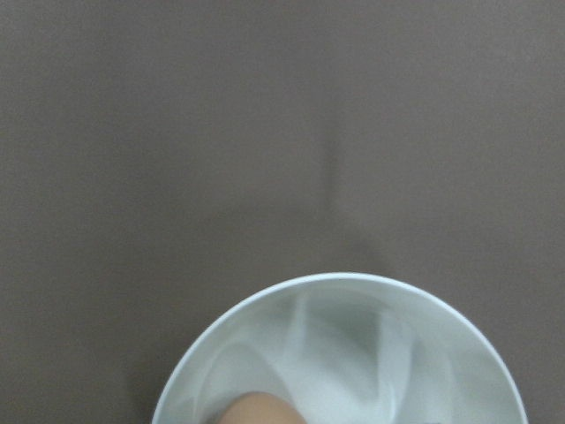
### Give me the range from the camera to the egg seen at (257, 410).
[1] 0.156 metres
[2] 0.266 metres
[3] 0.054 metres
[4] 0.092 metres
1

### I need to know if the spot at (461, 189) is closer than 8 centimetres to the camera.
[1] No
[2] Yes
1

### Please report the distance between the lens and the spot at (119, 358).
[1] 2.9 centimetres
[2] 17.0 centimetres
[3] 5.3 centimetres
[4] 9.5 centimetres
2

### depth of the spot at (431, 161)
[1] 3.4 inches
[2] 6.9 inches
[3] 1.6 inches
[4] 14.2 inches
2

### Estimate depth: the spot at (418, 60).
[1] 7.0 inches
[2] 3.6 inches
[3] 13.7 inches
1

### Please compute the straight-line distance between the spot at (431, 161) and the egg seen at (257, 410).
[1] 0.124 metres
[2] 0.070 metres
1

